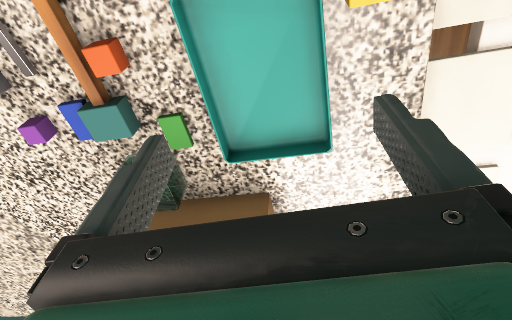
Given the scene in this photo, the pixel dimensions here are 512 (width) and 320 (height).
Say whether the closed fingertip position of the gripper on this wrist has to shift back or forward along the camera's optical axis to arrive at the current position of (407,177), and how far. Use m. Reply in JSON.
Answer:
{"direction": "back", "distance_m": 0.044}

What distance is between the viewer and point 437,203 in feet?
0.234

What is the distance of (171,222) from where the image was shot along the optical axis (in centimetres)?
49.4

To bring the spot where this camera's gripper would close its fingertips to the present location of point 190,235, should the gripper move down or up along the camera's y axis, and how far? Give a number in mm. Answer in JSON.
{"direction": "down", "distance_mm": 35}

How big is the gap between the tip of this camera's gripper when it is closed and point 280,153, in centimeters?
25.9

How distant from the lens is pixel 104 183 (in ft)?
1.722

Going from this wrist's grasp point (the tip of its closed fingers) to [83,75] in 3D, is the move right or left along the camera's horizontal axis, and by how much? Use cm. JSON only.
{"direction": "left", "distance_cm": 21.9}

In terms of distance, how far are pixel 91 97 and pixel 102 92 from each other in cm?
1.5

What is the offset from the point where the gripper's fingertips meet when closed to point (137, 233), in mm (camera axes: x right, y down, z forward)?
(-39, 36, -80)

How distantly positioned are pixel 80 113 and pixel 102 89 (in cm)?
4.4

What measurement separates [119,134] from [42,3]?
0.545 feet

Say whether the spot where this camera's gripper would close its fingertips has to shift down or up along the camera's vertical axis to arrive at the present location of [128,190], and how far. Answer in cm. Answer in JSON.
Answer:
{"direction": "down", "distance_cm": 2.8}

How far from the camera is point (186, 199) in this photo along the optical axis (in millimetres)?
530

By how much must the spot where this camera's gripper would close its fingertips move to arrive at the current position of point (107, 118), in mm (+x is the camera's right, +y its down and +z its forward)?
(-202, -40, 237)

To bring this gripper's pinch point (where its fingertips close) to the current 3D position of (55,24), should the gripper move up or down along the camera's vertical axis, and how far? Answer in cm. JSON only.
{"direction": "up", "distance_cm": 13.7}

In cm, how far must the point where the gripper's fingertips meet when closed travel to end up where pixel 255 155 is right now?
26.6

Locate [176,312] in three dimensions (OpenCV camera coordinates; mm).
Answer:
(-16, 31, 61)

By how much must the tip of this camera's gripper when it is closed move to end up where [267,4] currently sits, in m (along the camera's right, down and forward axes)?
(0.006, -0.150, 0.158)

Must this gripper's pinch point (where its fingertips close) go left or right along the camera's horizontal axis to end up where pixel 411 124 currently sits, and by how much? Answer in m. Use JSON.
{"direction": "right", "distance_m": 0.057}

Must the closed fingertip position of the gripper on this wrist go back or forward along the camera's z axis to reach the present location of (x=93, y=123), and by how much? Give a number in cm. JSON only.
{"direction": "forward", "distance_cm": 24.4}
